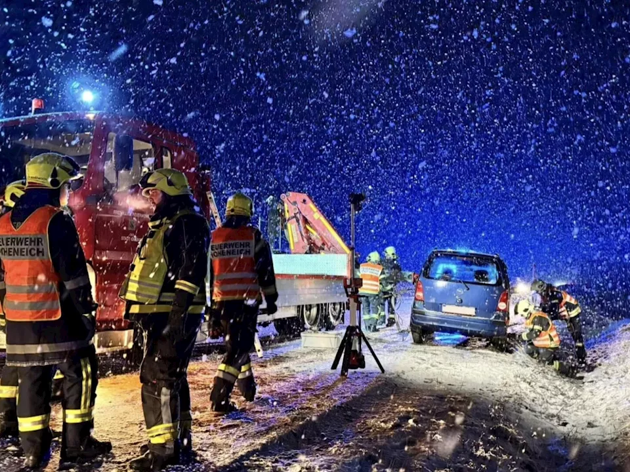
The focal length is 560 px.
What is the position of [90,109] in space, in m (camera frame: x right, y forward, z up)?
(-2.78, 6.95, 1.56)

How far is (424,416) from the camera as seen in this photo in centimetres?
514

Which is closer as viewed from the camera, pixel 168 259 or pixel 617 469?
pixel 168 259

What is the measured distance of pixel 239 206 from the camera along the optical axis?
16.6 feet

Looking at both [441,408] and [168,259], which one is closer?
[168,259]

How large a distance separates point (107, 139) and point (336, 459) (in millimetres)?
4394

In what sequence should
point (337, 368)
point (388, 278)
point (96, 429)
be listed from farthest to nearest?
point (388, 278) → point (337, 368) → point (96, 429)

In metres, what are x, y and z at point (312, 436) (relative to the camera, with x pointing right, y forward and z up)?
(-0.02, 4.46, -1.59)

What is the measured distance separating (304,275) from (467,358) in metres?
3.18

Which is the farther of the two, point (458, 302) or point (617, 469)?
point (458, 302)

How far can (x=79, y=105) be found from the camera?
7.67 m

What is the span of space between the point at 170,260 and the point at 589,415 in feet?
18.4

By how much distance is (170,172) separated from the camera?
12.7ft

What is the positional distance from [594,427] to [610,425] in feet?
0.55

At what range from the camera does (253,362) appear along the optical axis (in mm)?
7910

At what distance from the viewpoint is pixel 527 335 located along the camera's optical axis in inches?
365

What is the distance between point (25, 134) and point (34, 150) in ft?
0.78

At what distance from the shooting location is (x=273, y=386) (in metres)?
6.20

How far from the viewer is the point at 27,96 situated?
2140 centimetres

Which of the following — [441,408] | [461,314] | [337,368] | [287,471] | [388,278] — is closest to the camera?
[287,471]

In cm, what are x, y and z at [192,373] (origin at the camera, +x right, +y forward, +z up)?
(-152, 696, -170)

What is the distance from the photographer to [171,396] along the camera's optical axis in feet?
11.9

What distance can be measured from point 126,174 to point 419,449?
4400mm
